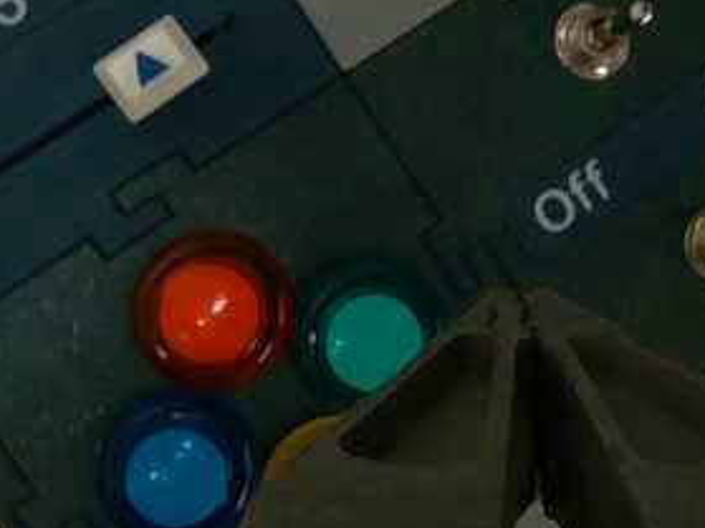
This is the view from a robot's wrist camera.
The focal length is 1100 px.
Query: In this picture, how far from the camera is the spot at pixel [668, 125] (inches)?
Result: Roughly 9.2 inches
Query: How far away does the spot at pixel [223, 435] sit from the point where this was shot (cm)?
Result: Roughly 22.7 centimetres
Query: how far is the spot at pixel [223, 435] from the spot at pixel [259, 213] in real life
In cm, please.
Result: Roughly 4.5 centimetres
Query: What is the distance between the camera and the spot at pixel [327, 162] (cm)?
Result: Roughly 22.9 centimetres
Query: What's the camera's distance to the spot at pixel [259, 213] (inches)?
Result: Roughly 9.0 inches
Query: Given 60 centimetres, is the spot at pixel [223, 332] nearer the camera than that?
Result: Yes
